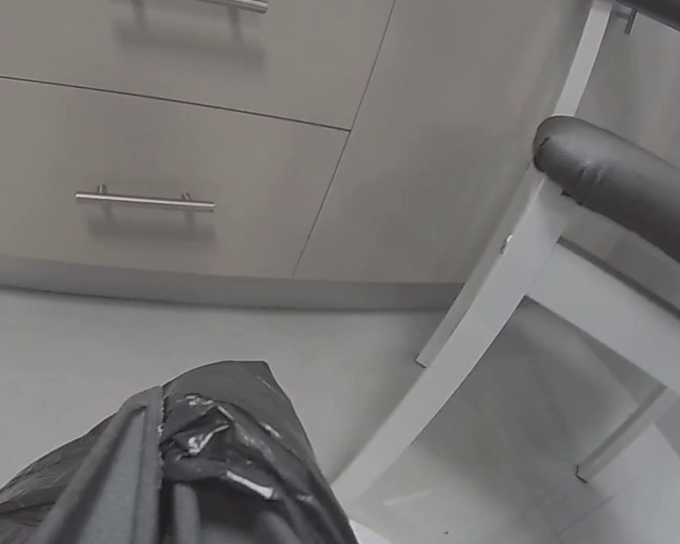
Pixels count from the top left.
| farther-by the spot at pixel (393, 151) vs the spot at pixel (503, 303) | 25.5 cm |
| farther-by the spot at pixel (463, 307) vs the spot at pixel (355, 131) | 20.3 cm |
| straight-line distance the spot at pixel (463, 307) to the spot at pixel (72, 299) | 58.4 cm |
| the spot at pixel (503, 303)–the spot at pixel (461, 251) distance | 46.3 cm |
